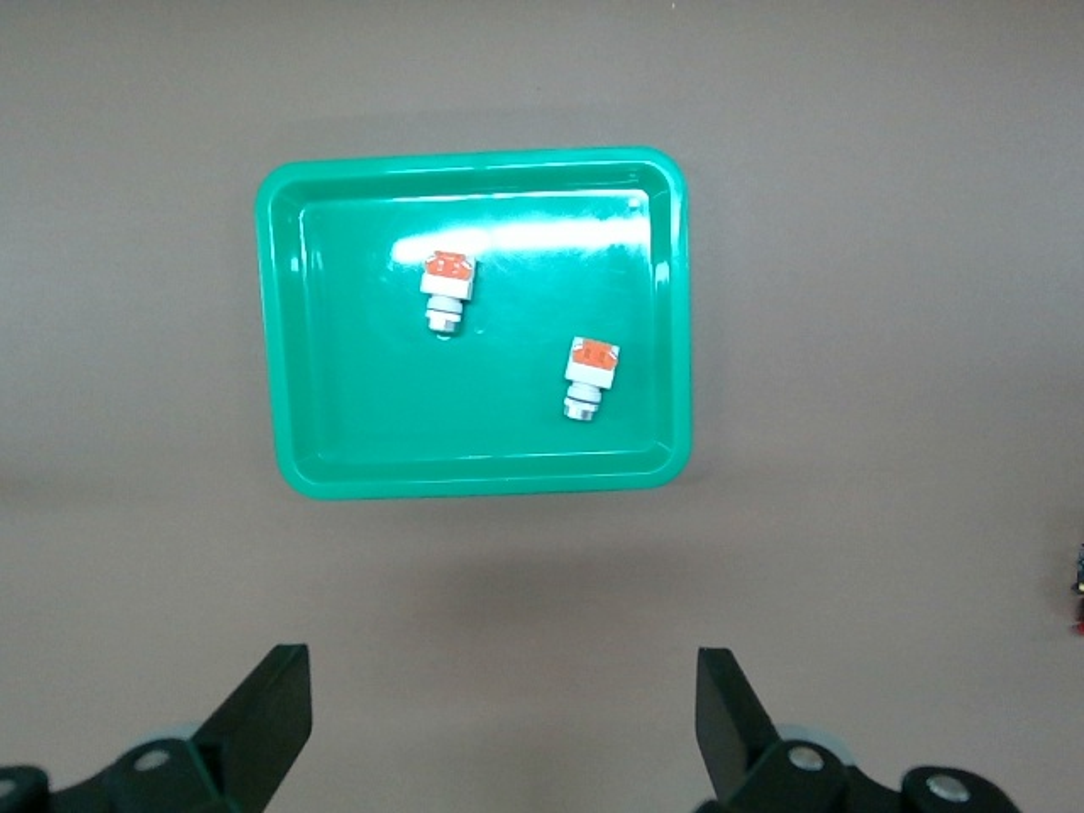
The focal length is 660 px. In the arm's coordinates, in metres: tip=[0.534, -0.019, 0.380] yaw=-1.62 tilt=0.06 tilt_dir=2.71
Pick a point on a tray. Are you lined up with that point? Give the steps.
Tray: pixel (390, 407)
Where the gripper would land: (545, 423)
Error right in the picture ≈ -0.129 m
Error up in the picture ≈ 0.016 m
Picture right, in the arm's axes = (cos(yaw), sin(yaw)) = (cos(-1.62), sin(-1.62)) = (-0.049, -0.999)
Picture up, in the arm's axes = (-sin(yaw), cos(yaw)) = (0.999, -0.049)
Move = error right × picture right + error up × picture up = -0.129 × (-0.049, -0.999) + 0.016 × (0.999, -0.049) = (0.022, 0.128) m
Goal = tip + move = (0.534, -0.019) + (0.022, 0.128) = (0.556, 0.109) m
Length of the move = √(0.022² + 0.128²) = 0.130 m
Lined up (within 0.02 m)? 0.130 ≥ 0.02, so no
